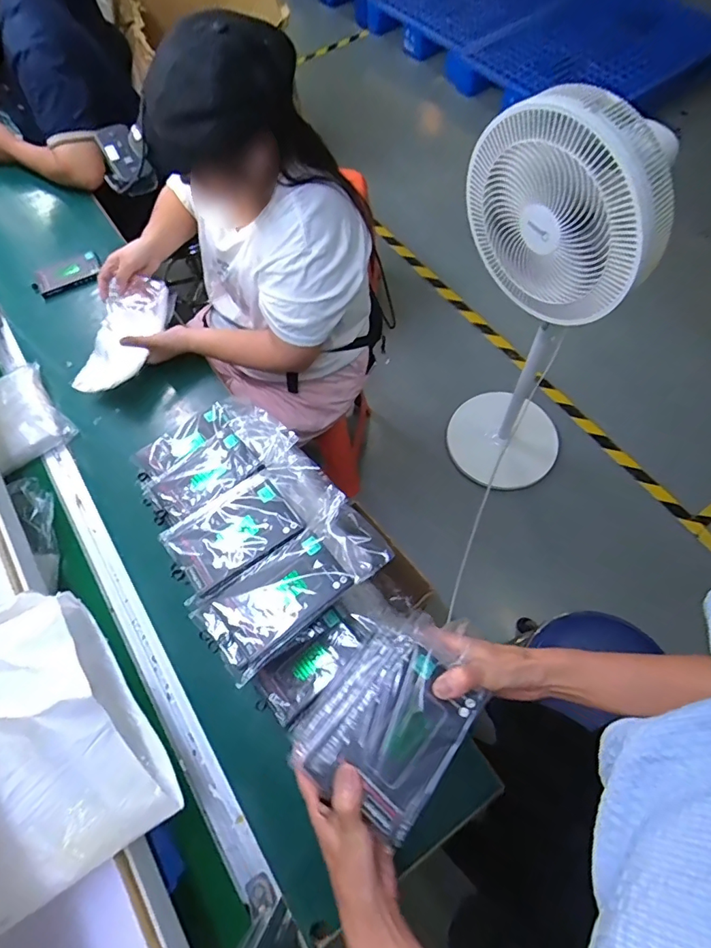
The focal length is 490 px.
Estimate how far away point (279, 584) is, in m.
0.533
